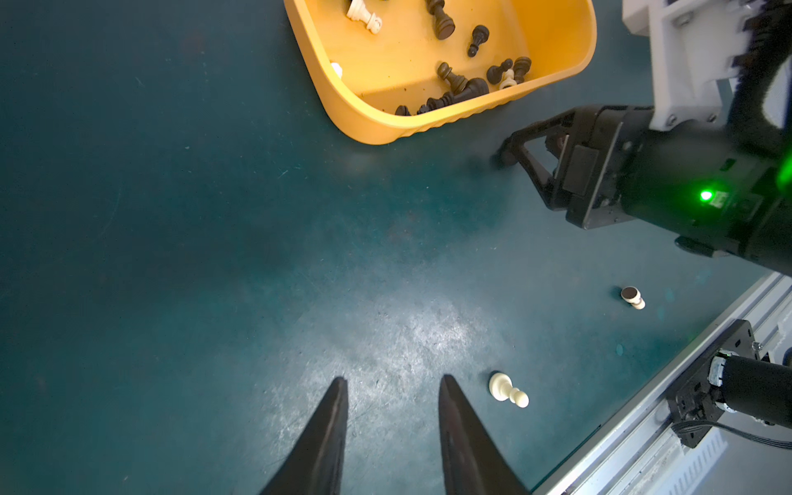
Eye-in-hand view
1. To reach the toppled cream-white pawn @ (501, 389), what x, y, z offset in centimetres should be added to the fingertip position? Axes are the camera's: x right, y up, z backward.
(9.4, -6.9, -14.4)
